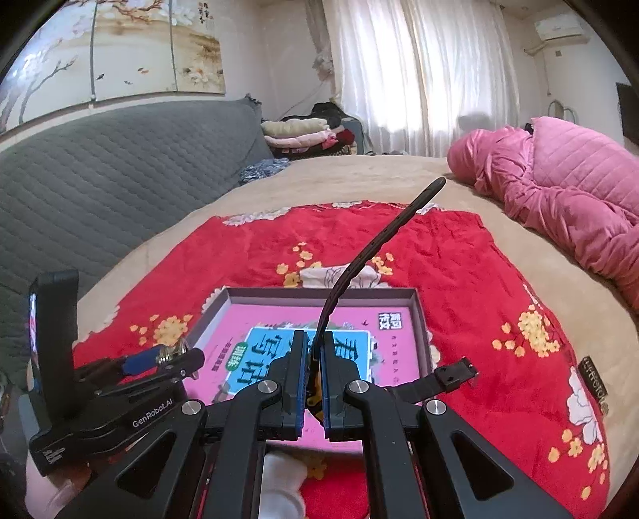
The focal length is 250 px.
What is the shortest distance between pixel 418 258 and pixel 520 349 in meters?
0.259

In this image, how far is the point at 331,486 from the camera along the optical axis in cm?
16.1

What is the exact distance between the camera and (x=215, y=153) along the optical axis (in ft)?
3.764

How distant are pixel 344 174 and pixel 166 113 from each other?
3.057ft

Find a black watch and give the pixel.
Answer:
(315, 383)

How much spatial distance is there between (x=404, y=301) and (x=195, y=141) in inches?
47.94

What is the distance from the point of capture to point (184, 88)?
3.444 feet

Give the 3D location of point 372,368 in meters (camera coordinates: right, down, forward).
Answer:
(0.066, 0.108, 0.263)

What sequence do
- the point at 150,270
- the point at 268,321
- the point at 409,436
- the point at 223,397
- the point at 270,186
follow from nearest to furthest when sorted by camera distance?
the point at 409,436 < the point at 223,397 < the point at 268,321 < the point at 150,270 < the point at 270,186

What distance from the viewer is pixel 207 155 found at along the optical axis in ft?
3.588

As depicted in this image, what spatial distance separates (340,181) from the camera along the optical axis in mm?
1004

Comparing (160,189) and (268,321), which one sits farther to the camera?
(160,189)

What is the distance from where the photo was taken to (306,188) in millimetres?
961

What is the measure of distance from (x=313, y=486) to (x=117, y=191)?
37.66 inches

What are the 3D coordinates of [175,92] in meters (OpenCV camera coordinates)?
(-0.837, -1.094, 1.003)

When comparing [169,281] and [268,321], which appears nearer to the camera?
[268,321]

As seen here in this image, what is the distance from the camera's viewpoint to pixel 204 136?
1066 millimetres

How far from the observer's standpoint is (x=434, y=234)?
1.627 ft
